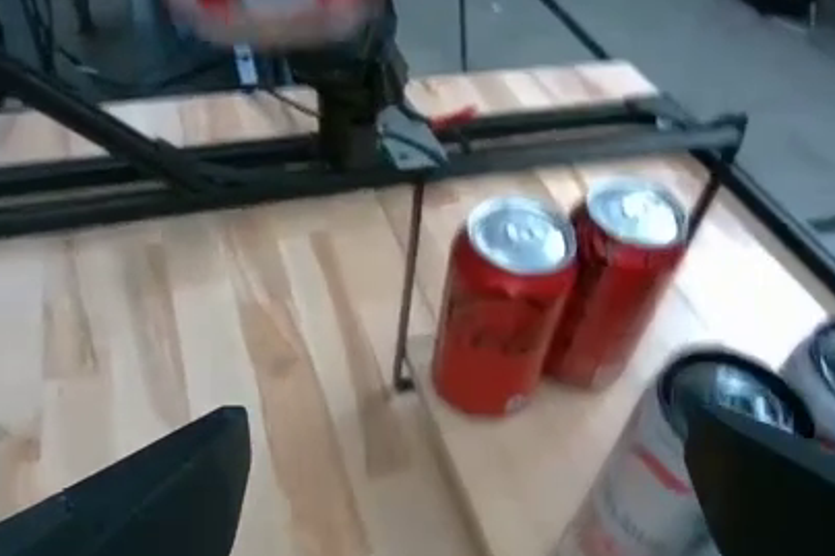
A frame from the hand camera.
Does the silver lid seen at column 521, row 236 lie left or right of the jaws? right
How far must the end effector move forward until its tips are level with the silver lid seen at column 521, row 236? around 22.7 cm
